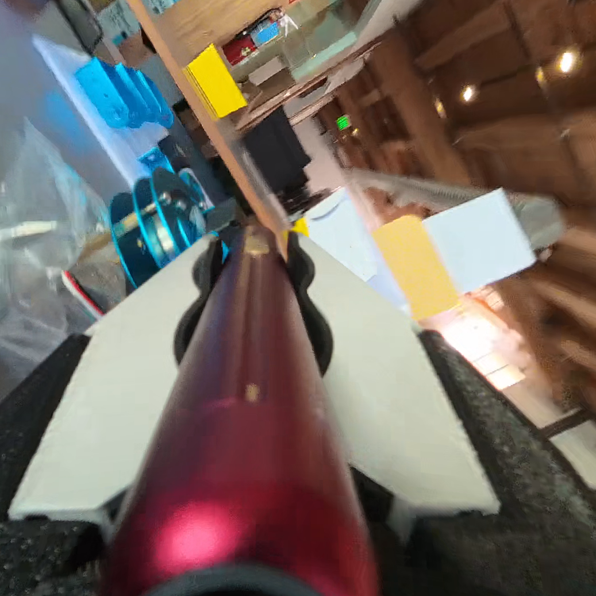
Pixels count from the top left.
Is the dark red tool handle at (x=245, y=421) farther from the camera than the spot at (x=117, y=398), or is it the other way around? the spot at (x=117, y=398)
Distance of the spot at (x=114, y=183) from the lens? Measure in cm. 39.2 cm
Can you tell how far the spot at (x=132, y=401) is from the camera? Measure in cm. 7.7 cm
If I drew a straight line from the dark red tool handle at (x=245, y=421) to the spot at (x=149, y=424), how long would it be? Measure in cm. 2.6 cm
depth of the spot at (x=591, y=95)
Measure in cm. 431.3 cm
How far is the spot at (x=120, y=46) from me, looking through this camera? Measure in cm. 241.0 cm
